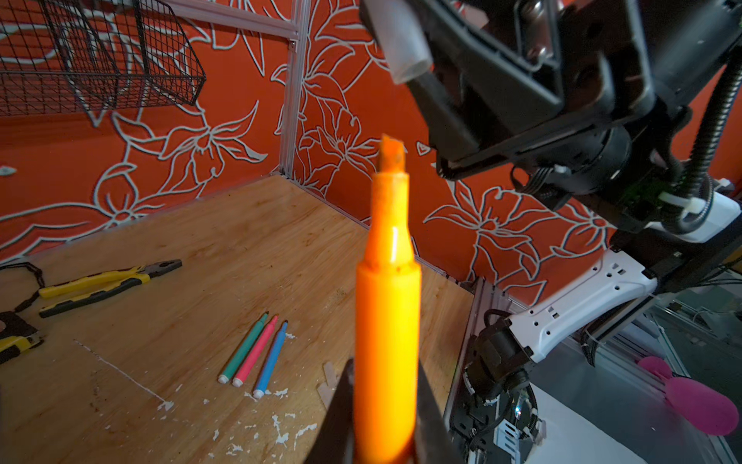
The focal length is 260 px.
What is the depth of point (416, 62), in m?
0.093
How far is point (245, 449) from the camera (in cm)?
33.8
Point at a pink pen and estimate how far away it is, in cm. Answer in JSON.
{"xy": [243, 372], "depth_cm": 39.2}
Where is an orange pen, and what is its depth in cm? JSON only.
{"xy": [387, 273], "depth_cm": 5.5}
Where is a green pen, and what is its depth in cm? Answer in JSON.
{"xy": [243, 350], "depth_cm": 41.7}
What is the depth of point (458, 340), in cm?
56.7
